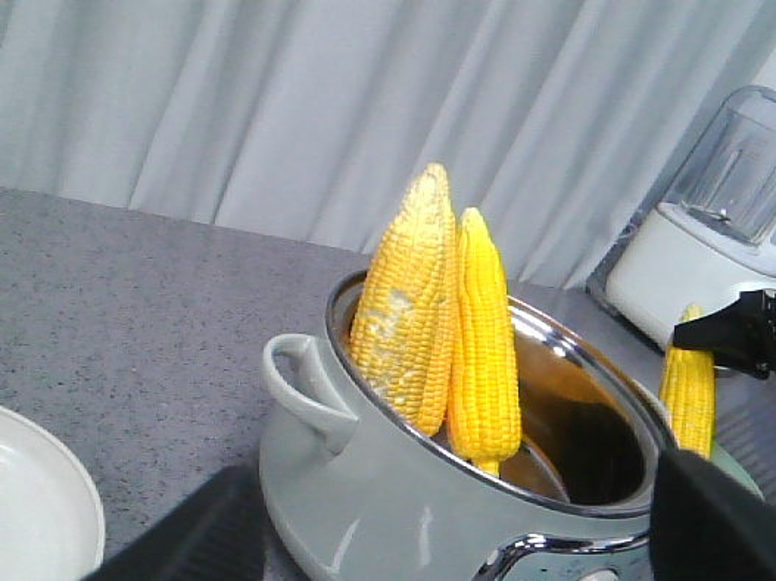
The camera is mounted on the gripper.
fingertip-to-cream plate distance - 330mm
